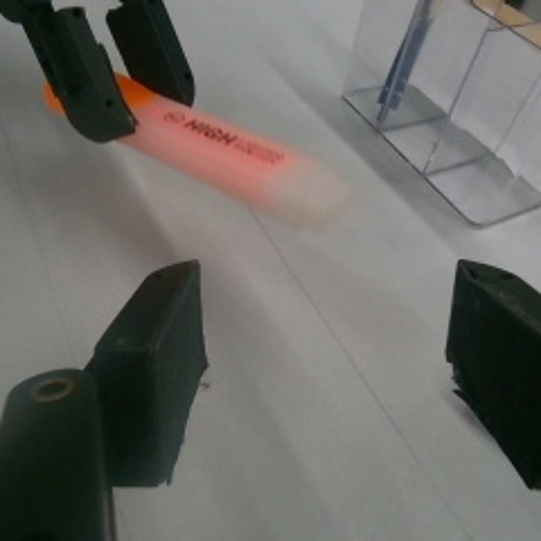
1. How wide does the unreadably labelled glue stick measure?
2.0 cm
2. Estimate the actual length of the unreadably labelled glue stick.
7.5 cm
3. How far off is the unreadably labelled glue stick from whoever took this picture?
15.0 cm
